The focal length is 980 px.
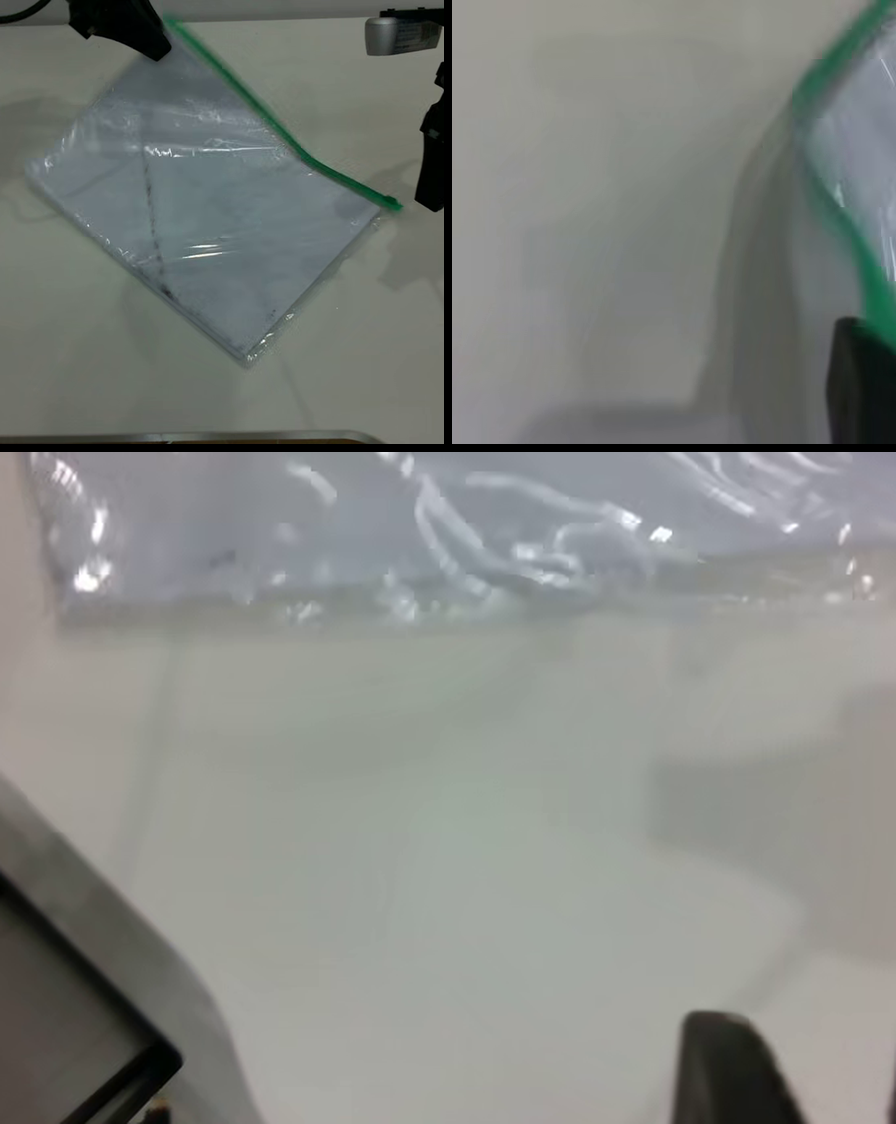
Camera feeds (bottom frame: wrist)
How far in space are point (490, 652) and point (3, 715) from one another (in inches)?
5.60

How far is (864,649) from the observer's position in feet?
0.632

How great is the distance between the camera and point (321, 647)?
232mm

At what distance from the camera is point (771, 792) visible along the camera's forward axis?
0.680ft

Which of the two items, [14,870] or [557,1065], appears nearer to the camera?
[557,1065]

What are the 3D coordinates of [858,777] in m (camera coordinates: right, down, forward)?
(0.082, -0.002, 0.201)

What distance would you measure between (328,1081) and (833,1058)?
0.132 metres

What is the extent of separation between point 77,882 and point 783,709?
19.5cm

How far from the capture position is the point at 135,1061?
0.270 m

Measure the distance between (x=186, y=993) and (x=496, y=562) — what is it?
153 mm

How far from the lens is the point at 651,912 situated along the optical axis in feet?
0.738

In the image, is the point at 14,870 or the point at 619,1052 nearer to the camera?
the point at 619,1052

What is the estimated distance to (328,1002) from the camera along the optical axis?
10.42 inches

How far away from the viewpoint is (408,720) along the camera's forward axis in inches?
9.06

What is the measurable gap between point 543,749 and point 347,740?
1.93 inches

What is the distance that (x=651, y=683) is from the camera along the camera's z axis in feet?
0.684

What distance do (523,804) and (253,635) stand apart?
0.251ft

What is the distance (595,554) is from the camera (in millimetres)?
204

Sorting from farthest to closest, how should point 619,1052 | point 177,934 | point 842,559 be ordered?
point 177,934
point 619,1052
point 842,559

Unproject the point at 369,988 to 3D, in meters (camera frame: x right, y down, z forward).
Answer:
(-0.021, 0.054, 0.259)

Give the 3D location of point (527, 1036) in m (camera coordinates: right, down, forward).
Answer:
(0.020, 0.063, 0.247)

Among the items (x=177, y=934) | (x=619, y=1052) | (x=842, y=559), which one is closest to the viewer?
(x=842, y=559)
